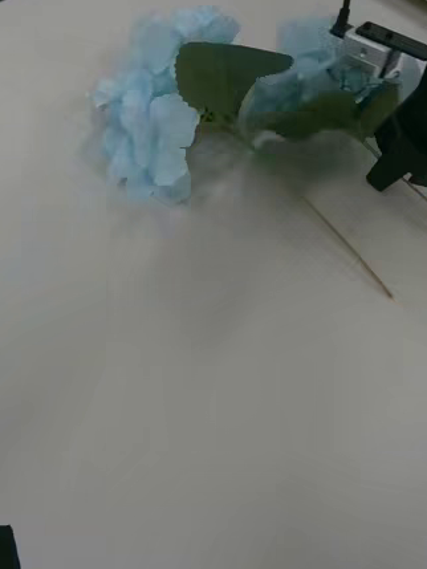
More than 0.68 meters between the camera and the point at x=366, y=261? no
